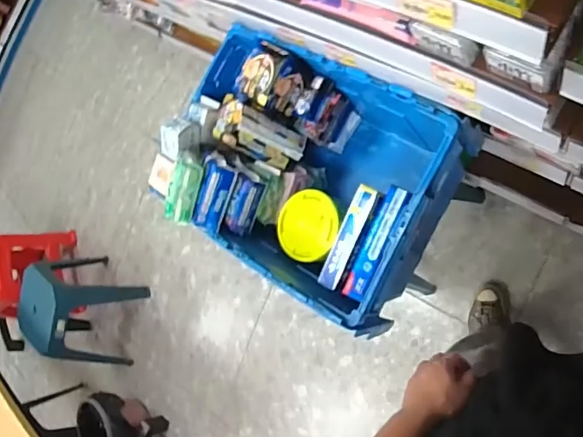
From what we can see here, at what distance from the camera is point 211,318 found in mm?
2096

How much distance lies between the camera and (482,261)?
1530 millimetres

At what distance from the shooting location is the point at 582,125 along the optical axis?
2.284ft

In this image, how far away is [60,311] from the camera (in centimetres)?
199.7

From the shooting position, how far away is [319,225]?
104.7 cm

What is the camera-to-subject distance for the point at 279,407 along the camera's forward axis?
196.5cm

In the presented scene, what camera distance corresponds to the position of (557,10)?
412 millimetres

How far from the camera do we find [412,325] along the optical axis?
5.290 feet

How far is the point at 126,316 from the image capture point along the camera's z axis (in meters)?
2.40
